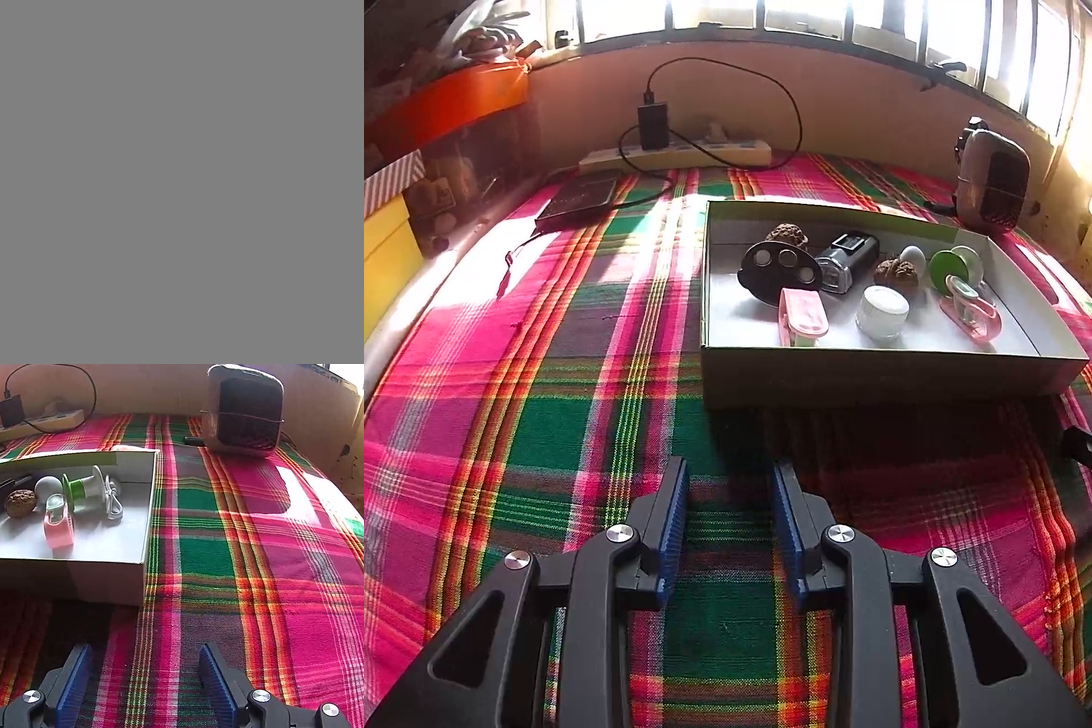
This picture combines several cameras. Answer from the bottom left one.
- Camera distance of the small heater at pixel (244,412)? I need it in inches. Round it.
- 11 in
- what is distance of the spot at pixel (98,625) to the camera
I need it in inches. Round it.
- 5 in
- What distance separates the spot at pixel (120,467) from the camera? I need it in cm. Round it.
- 23 cm
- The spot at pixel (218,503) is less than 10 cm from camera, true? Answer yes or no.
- no
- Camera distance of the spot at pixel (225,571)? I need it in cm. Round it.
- 17 cm
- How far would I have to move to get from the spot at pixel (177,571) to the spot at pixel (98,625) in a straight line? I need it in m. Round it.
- 0.06 m
